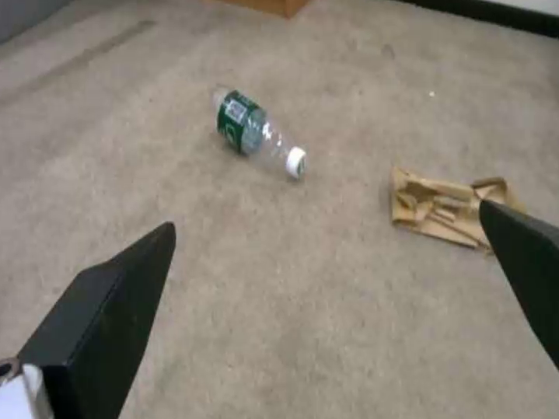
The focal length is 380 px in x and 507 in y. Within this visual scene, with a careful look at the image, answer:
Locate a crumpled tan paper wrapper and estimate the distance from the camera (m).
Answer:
[447, 207], 0.497 m

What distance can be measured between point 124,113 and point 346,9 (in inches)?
28.39

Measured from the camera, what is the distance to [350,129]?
0.681m

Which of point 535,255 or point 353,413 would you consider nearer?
point 535,255

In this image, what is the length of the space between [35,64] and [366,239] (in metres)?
0.708

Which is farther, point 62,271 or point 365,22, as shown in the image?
point 365,22

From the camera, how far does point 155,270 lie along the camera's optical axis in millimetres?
115

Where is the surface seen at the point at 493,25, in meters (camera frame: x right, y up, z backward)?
(0.650, 0.420, -1.112)

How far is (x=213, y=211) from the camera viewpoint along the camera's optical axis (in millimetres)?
528

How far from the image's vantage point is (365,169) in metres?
0.605

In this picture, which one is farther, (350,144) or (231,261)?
(350,144)

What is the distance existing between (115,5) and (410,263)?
0.926 metres

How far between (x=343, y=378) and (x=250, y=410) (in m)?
0.092

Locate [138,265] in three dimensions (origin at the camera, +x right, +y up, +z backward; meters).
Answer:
(-0.037, -0.011, -0.105)

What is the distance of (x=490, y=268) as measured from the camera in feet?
1.573

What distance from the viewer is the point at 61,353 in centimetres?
7.9

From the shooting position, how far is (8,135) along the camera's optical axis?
0.618 m

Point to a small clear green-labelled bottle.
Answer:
[256, 128]

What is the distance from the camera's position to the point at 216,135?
0.649 meters
